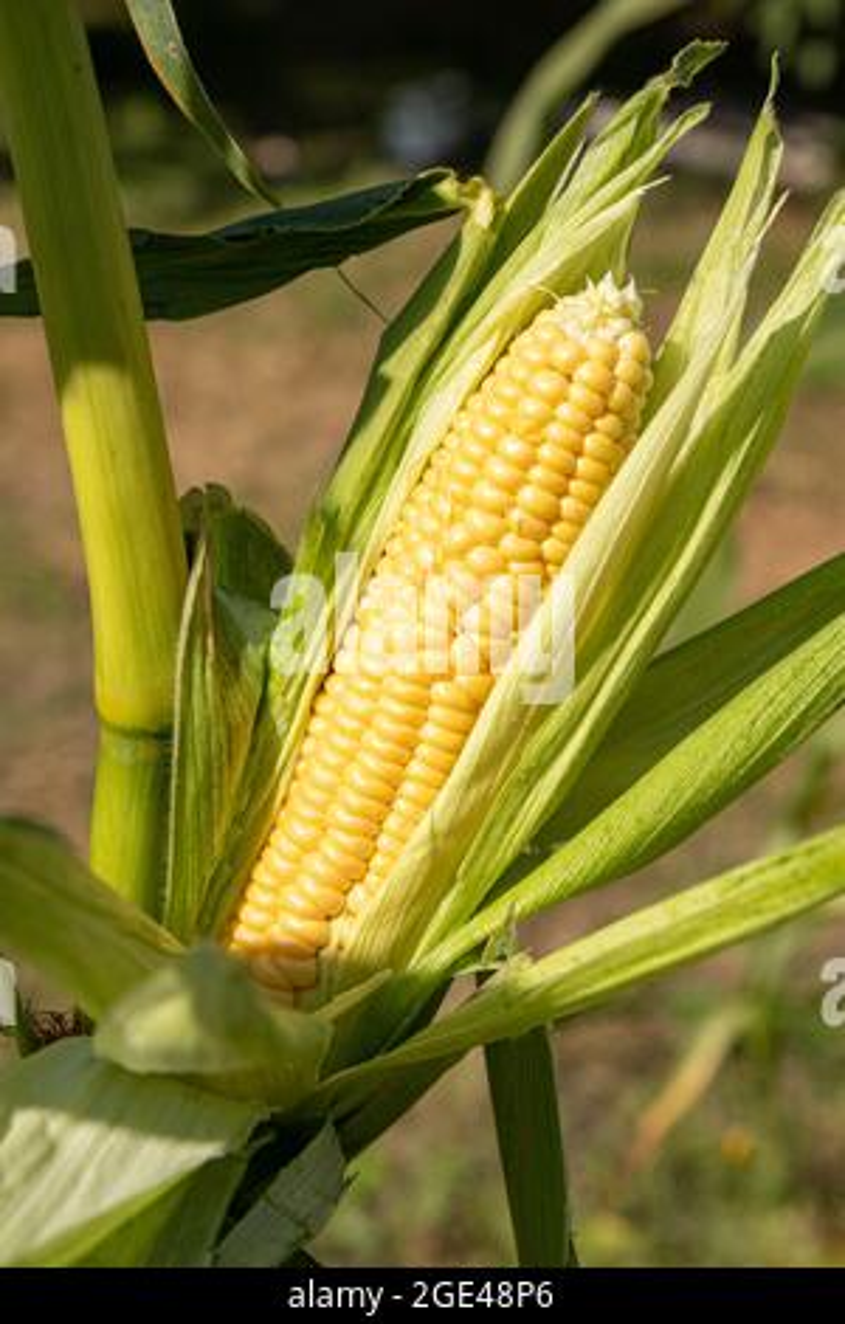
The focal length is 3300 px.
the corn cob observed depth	0.735 m
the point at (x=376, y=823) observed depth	0.750 m
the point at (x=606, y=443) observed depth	0.744 m
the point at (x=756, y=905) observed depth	0.682 m
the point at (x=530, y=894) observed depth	0.737 m
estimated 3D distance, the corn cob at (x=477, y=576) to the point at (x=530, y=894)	0.072 m
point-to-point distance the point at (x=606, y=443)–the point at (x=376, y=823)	0.101 m
